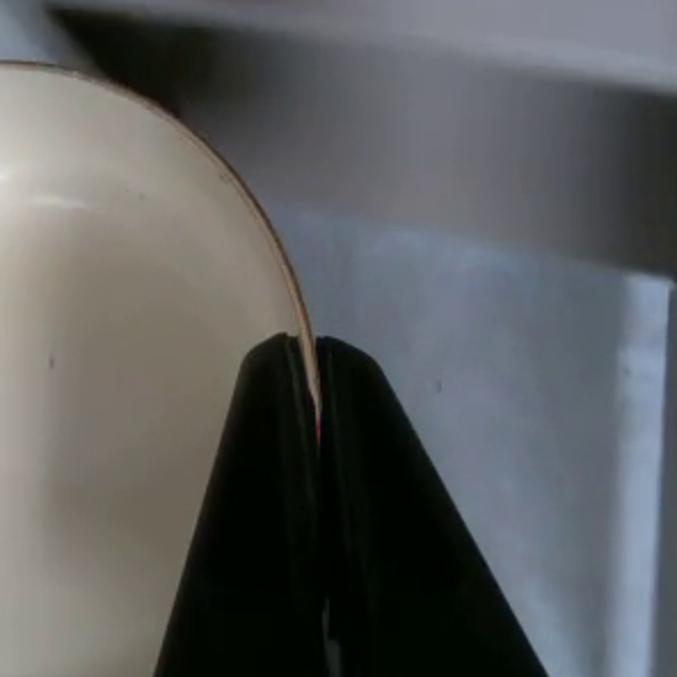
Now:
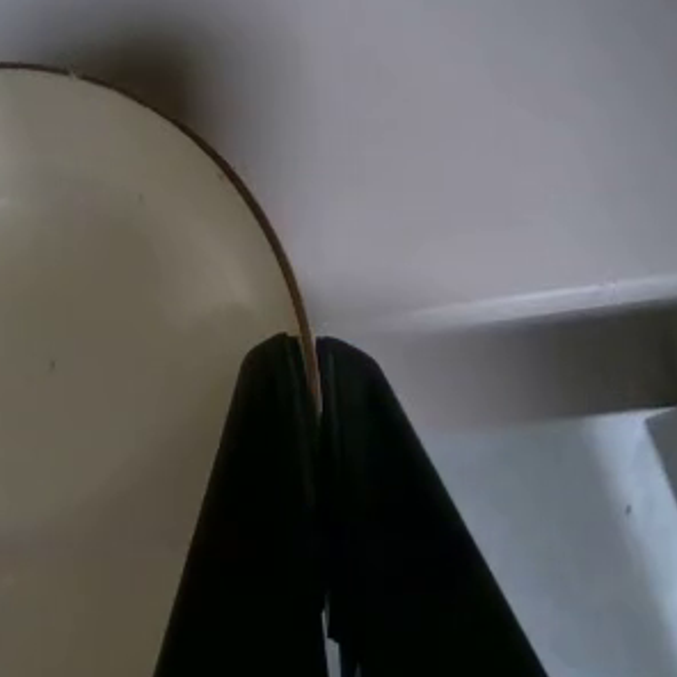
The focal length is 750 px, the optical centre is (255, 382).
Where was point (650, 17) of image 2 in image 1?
out of view
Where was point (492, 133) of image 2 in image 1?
out of view
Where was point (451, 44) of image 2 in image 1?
out of view
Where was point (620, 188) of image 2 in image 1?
out of view
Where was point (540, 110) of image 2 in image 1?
out of view
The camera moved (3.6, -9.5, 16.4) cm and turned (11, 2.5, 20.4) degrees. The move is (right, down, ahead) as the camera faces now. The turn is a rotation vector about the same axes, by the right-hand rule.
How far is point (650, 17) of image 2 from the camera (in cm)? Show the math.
Match in image 1: out of view, so can't triangulate
Depth ≈ 16.9 cm
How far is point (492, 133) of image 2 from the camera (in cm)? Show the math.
Match in image 1: out of view, so can't triangulate
Depth ≈ 17.4 cm
